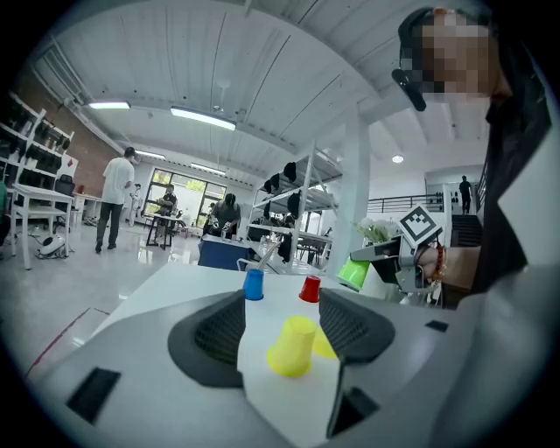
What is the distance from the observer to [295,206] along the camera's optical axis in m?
1.217

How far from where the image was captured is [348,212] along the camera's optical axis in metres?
1.234

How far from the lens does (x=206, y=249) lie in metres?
1.627

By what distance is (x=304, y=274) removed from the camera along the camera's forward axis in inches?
51.01

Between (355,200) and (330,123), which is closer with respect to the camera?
(355,200)

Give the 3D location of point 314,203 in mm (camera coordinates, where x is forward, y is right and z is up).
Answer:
(1670, 443, 285)

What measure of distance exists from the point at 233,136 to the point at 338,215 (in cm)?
292.3

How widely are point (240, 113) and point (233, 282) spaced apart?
9.024 feet

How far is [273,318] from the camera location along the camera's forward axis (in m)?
0.274

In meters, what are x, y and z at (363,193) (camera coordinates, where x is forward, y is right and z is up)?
(1.247, 0.882, 0.336)

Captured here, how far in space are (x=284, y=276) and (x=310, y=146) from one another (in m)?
2.504

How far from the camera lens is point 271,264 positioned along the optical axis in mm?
1443

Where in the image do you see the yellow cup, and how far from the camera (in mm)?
[293,346], 141 mm

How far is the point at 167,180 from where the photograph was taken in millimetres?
3842

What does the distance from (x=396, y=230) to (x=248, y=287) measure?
460 millimetres

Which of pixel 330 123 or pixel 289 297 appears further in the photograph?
pixel 330 123

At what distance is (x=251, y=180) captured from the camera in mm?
4718

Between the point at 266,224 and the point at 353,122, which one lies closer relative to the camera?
the point at 353,122
